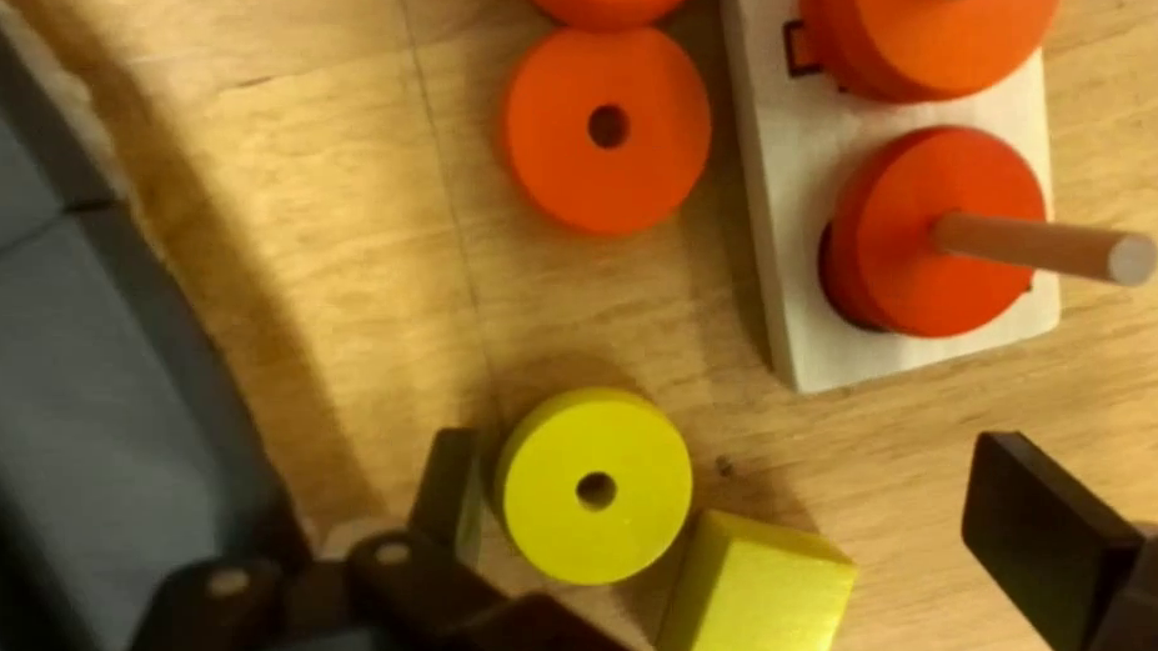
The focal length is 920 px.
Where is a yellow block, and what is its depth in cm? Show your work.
Position in the image: (771, 599)
Edge pixels: (674, 583), (838, 630)
Size in pixels = sqrt((838 - 674)^2 + (630 - 583)^2) = 171 px
True size ≈ 3.2 cm
Depth = focal length * true size / size in pixels = 920 * 3.2 / 171 = 17.2 cm
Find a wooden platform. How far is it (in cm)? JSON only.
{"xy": [796, 186], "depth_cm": 16.2}
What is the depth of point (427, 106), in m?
0.16
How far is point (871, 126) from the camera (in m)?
0.16
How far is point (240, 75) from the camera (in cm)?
15.6
